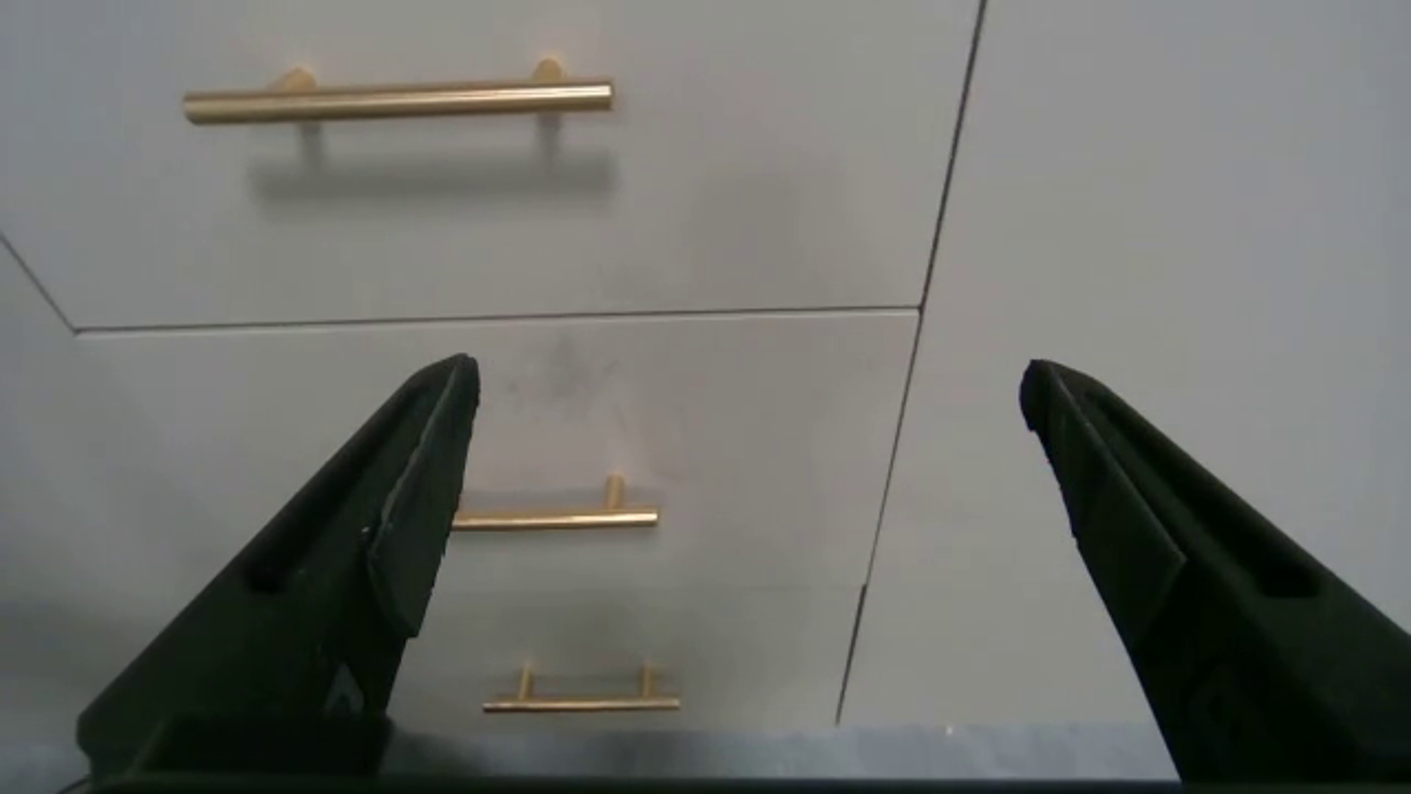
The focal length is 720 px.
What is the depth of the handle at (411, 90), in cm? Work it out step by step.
Actual size ≈ 15.8 cm
Edges: (183, 99), (611, 83)
Size in the image = sqrt((611 - 183)^2 + (99 - 83)^2) = 428 px
Distance from the camera = focal length * actual size / size in the image = 720 * 15.8 / 428 = 26.6 cm
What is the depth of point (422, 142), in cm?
30.1
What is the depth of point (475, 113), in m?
0.271
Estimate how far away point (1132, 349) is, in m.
0.370
